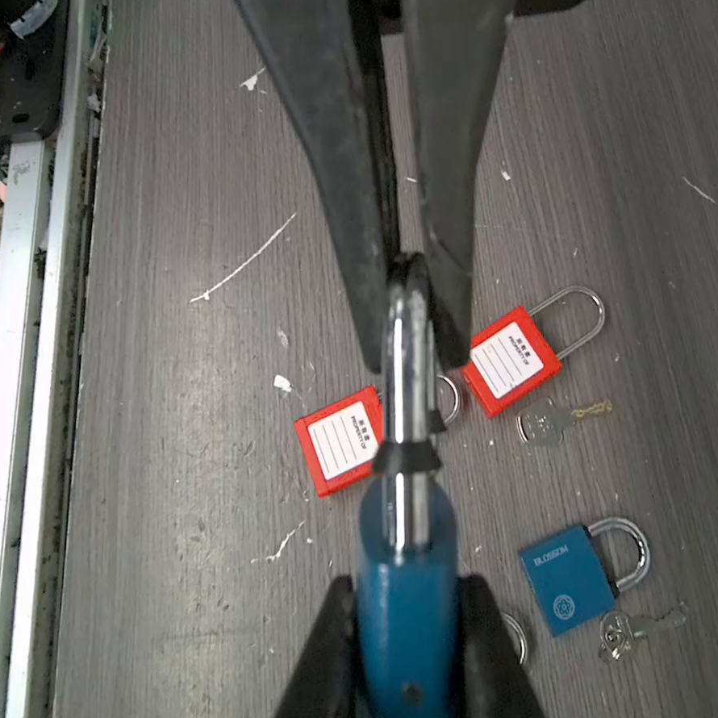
Should a rope on the blue padlock be pulled rightwards to centre it in the frame?
A. no B. yes
A
Suppose a robot must pull the blue padlock, not push it, so it ends up further off-centre in the image. Which side of the blue padlock should the gripper hold, left or right?
A. right B. left
A
